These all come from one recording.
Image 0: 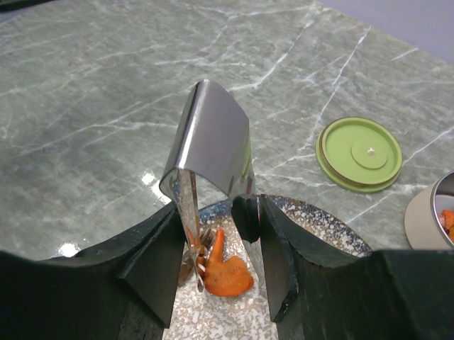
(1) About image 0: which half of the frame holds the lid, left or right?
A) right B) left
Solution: A)
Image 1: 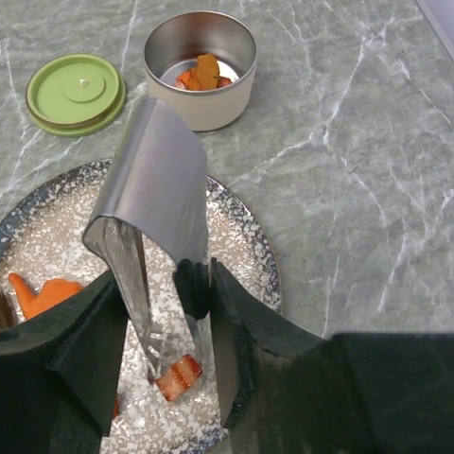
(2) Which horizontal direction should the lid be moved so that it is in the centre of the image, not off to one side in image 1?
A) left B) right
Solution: B)
